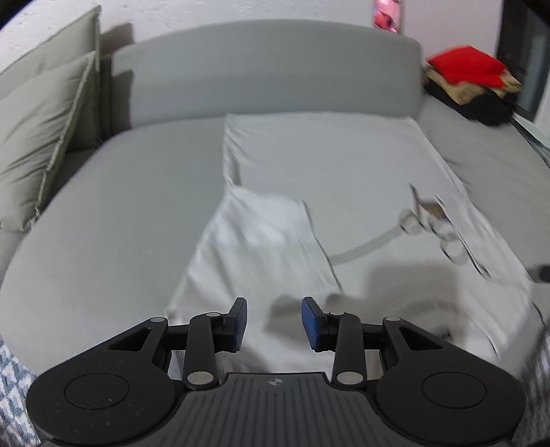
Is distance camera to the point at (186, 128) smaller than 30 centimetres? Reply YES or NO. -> NO
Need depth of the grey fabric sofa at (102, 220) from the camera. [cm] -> Approximately 31.5 centimetres.
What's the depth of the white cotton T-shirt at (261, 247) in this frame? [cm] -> Close to 26.4 centimetres.
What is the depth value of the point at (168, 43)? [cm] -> About 47.3 centimetres.
